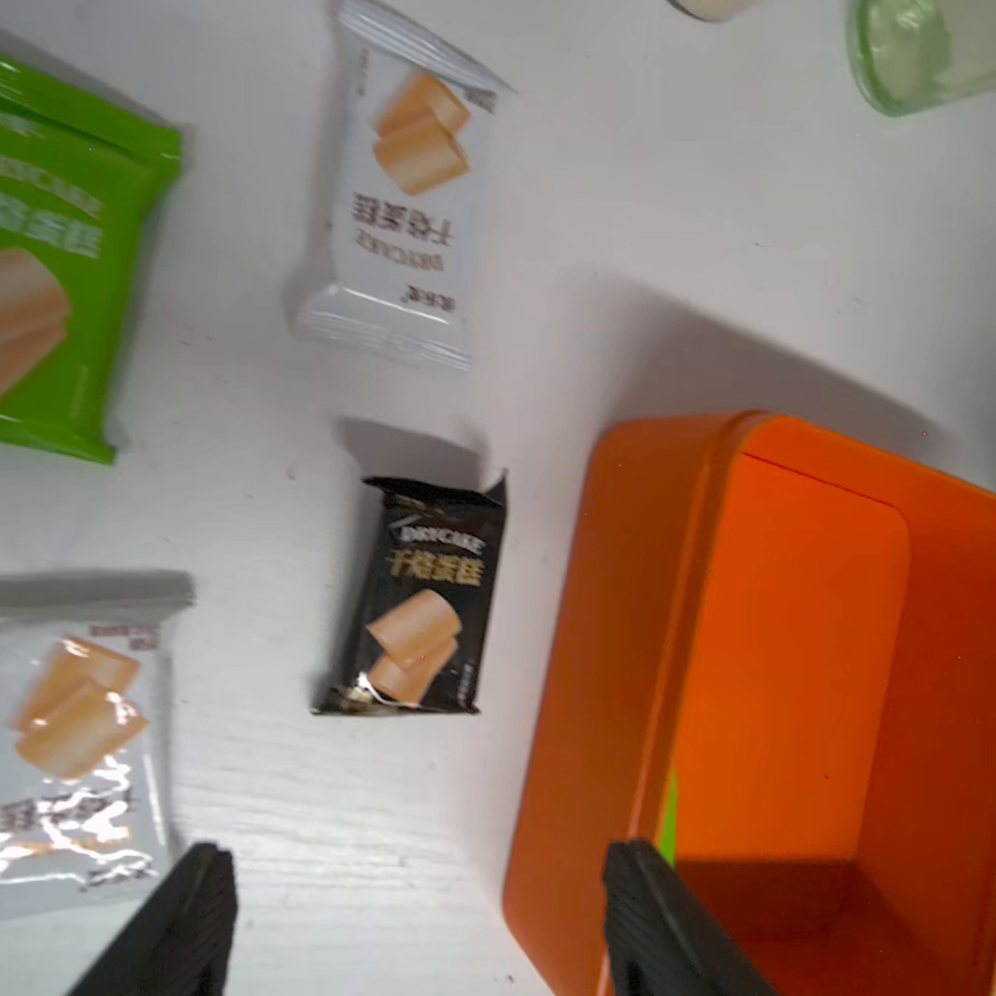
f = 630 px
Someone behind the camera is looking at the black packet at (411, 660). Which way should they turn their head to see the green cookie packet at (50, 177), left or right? Left.
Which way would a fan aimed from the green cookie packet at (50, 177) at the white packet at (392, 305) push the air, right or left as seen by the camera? Right.
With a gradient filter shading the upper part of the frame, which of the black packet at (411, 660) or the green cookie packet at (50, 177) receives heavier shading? The green cookie packet.
